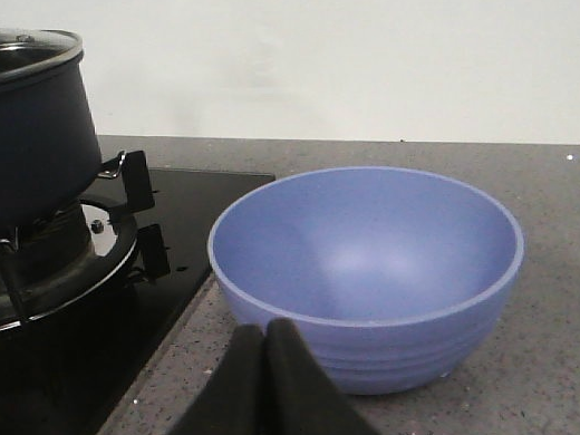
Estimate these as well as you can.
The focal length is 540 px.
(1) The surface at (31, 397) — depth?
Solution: 11.1 inches or so.
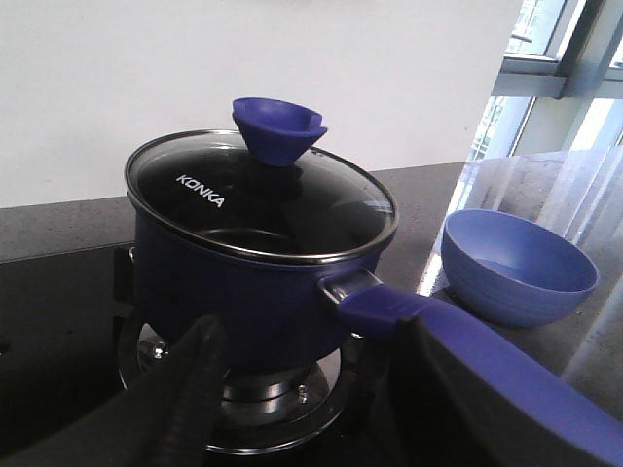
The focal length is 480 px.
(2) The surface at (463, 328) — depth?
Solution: 7.9 inches or so.
